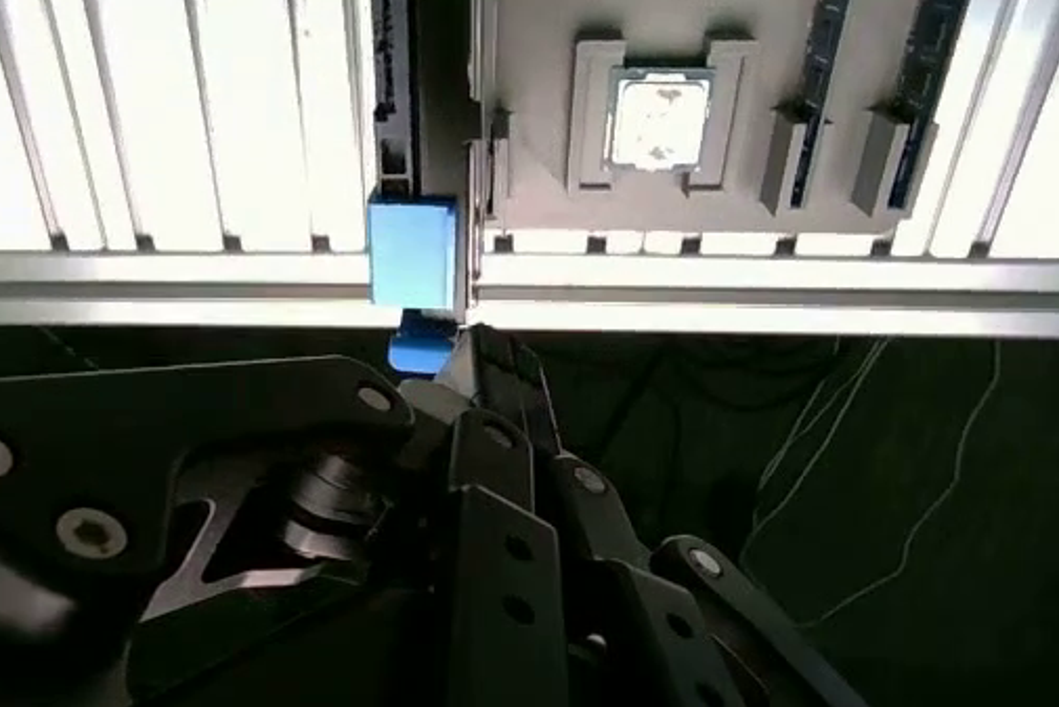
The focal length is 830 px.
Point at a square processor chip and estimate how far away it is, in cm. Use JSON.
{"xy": [659, 105], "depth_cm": 30.5}
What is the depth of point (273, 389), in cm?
10.6
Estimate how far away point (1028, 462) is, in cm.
138.1
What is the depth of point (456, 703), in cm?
6.9
